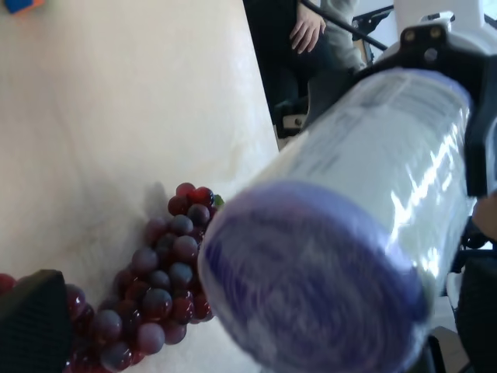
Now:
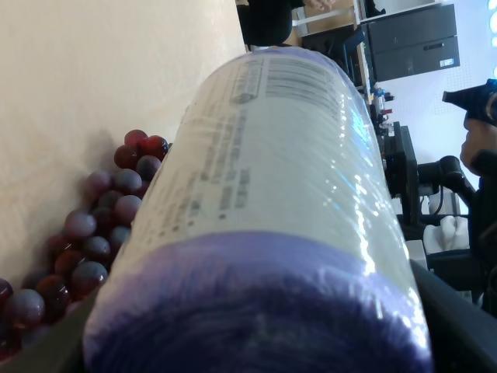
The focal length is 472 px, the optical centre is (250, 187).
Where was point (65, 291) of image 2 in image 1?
[137, 314]
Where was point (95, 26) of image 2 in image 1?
[151, 97]
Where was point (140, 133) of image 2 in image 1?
[189, 185]
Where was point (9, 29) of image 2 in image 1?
[89, 100]
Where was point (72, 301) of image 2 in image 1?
[142, 322]
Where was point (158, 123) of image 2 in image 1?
[203, 177]
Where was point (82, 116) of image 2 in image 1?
[142, 172]
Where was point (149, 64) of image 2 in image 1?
[193, 129]
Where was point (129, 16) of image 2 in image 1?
[176, 89]
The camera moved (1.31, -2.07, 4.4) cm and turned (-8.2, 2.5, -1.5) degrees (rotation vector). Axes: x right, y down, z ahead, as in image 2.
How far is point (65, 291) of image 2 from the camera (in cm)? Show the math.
Same point in image 1: (137, 314)
Lens distortion: small
With the camera's turn undone = (137, 314) rotated by (8.2, -2.5, 1.5) degrees = (116, 242)
Shift in x = 116 - 65 = 51 px
Pixels from centre = 116 - 250 = -134 px
Depth = (focal length * move right - pixels from centre * move ahead) / shift = (472 * 1.31 - (-134) * 4.4) / 51 = (618.32 - (-589.6)) / 51 = 1207.92 / 51 = 23.7 cm
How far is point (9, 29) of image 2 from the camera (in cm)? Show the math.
Same point in image 1: (89, 100)
Lens distortion: small
With the camera's turn undone = (89, 100) rotated by (8.2, -2.5, 1.5) degrees = (62, 21)
Shift in x = 62 - 9 = 53 px
Pixels from centre = 62 - 250 = -188 px
Depth = (focal length * move right - pixels from centre * move ahead) / shift = (472 * 1.31 - (-188) * 4.4) / 53 = (618.32 - (-827.2)) / 53 = 1445.52 / 53 = 27.3 cm
